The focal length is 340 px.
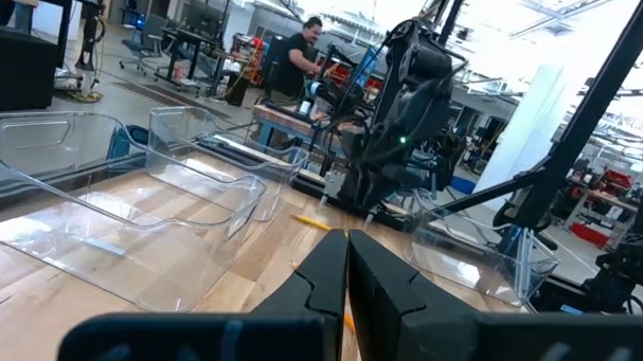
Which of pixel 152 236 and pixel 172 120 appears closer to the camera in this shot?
pixel 152 236

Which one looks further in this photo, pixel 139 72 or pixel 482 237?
pixel 139 72

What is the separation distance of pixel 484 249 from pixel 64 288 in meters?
0.735

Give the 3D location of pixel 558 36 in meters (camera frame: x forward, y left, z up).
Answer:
(4.088, -2.826, 1.715)

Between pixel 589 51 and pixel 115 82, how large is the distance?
555.4 cm

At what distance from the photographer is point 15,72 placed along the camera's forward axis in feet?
8.432

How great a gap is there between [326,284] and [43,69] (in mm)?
3627

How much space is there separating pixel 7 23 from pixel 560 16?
5.598 meters

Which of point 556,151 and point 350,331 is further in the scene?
point 556,151

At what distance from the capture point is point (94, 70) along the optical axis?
372.0 centimetres

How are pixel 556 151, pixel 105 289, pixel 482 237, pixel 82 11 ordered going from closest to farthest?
pixel 105 289 → pixel 556 151 → pixel 482 237 → pixel 82 11

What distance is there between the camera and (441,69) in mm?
555

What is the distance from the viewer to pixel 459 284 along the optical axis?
601 mm

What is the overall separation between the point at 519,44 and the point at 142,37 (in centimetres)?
486.8

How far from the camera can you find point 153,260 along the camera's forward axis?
1.232ft

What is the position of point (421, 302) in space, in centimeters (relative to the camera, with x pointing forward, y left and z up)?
(6.2, -1.8, -2.2)

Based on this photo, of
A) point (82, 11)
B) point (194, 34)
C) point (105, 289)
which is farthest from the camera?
point (194, 34)

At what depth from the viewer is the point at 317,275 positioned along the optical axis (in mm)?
73

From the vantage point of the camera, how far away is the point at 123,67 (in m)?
4.664

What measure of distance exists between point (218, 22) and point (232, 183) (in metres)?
4.542

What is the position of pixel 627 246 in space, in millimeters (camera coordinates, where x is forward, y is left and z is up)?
(720, -650, -139)

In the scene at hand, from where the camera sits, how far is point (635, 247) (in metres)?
0.711

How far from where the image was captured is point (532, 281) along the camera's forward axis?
0.665m
